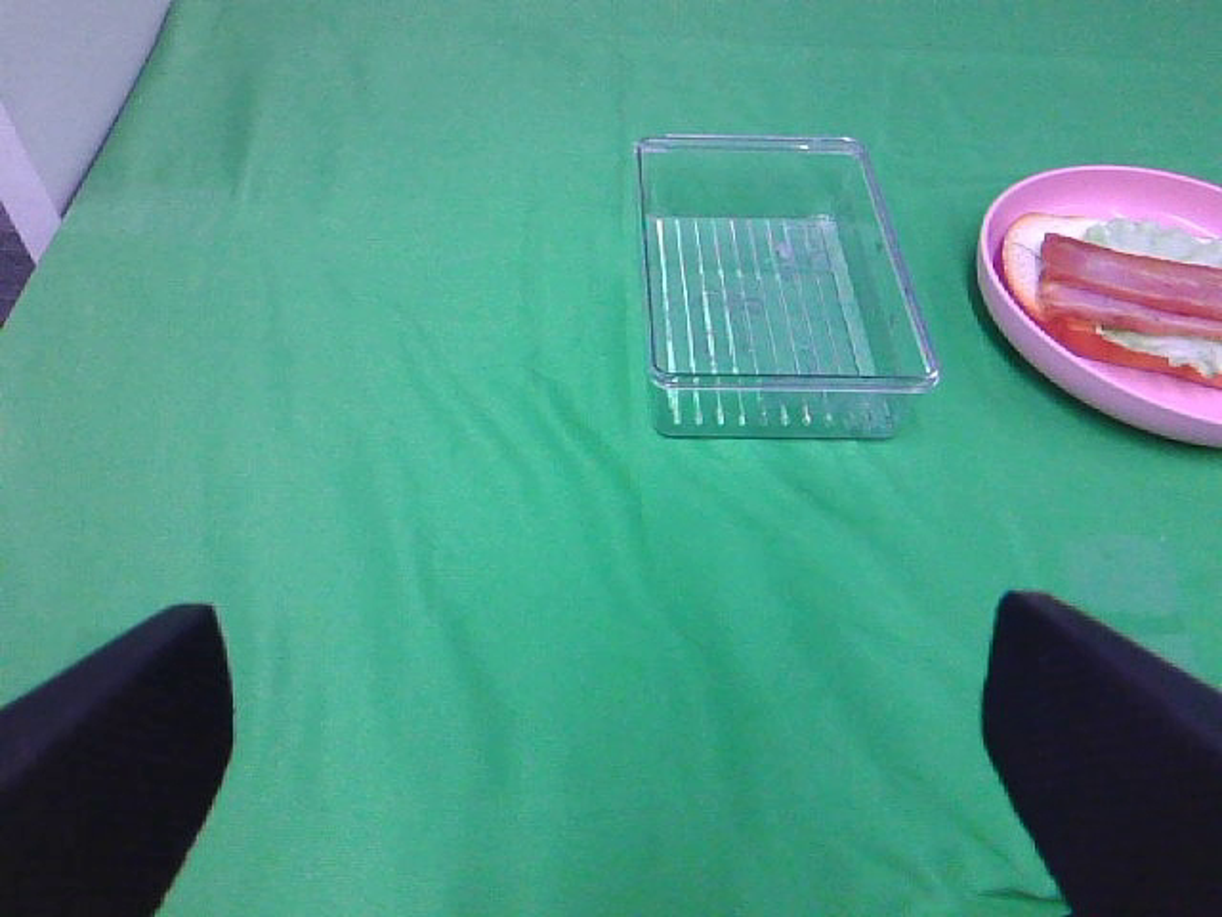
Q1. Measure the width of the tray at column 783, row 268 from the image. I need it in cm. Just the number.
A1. 14.1

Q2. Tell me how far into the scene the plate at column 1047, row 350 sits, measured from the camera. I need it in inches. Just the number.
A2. 19.0

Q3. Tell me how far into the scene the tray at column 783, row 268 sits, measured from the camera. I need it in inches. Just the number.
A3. 21.8

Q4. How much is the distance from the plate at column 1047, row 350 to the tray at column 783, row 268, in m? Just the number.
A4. 0.149

